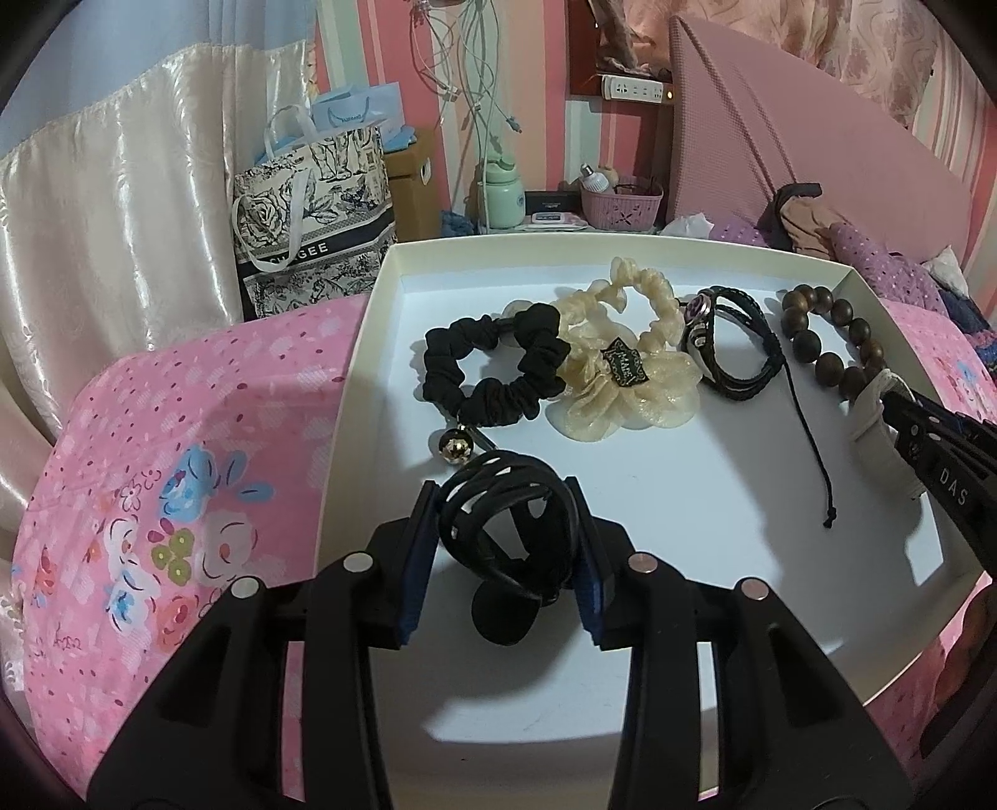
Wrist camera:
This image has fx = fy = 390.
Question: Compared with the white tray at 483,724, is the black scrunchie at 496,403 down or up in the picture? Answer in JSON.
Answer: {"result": "up"}

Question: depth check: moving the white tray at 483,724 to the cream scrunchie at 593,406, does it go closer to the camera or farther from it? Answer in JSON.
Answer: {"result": "farther"}

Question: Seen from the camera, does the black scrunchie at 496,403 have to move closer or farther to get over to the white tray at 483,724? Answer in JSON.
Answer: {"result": "closer"}

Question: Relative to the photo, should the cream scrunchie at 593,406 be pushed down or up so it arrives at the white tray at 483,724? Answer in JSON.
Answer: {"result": "down"}

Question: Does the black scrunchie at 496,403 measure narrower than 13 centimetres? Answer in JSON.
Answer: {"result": true}

